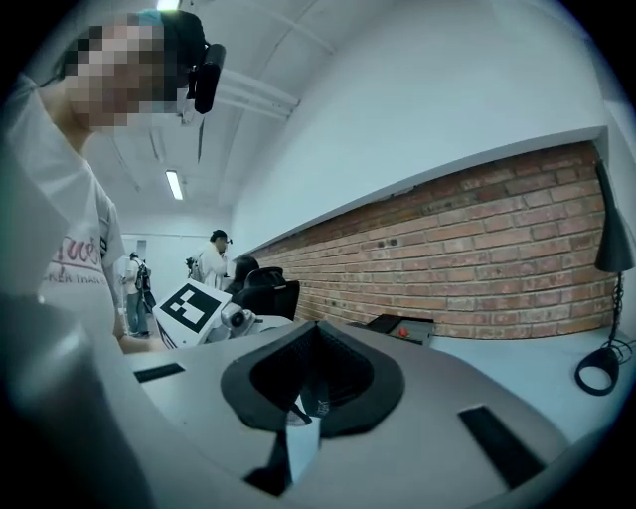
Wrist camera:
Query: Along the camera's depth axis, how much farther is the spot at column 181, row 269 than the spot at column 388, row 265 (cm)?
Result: 227.0cm.
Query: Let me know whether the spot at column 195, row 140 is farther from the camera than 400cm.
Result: No.
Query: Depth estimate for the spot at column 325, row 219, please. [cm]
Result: 101.3cm.
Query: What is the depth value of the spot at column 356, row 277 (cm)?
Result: 88.5cm.
